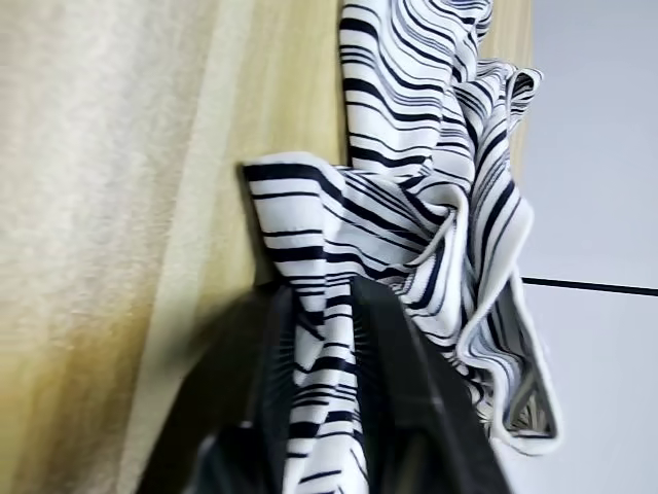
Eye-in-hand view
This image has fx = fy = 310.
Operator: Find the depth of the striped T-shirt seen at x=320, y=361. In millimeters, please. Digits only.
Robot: 100
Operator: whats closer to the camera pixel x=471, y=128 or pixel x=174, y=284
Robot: pixel x=174, y=284
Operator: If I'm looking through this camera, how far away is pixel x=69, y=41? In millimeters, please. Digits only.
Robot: 44
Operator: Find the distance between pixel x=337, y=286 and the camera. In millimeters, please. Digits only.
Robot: 103
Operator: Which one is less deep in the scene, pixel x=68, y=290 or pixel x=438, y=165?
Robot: pixel x=68, y=290
